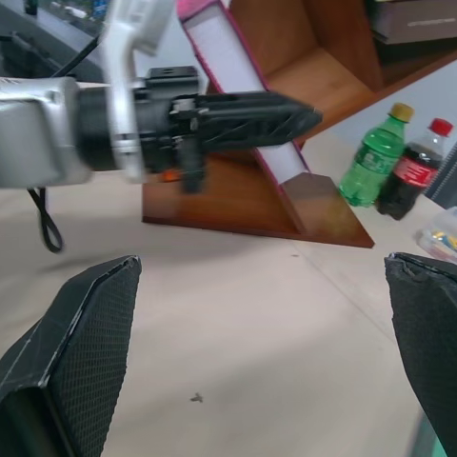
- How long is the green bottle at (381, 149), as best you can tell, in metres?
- Roughly 0.154 m at its longest.
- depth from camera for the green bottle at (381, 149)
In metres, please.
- About 0.513 m from the camera.
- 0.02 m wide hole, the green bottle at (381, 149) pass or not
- nope
